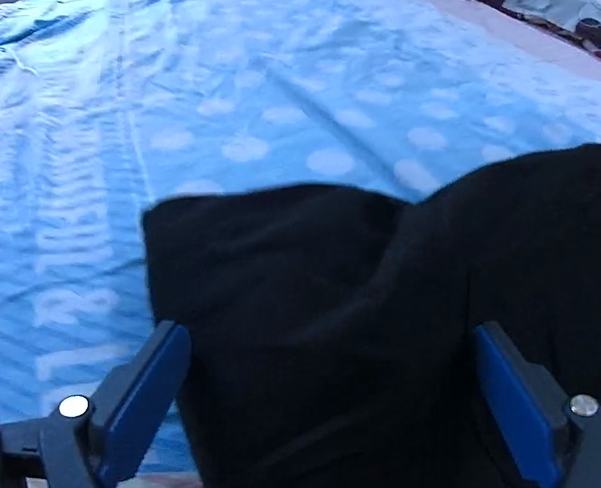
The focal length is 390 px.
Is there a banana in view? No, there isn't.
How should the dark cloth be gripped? Pinch a fold of the fabric firmly and lift it slowly so it doesn't slip.
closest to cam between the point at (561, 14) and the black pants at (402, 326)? The black pants.
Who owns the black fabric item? I can't tell who owns it from the photo.
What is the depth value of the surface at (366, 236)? 14.4 cm.
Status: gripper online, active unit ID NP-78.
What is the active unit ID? The active unit ID is NP-78.
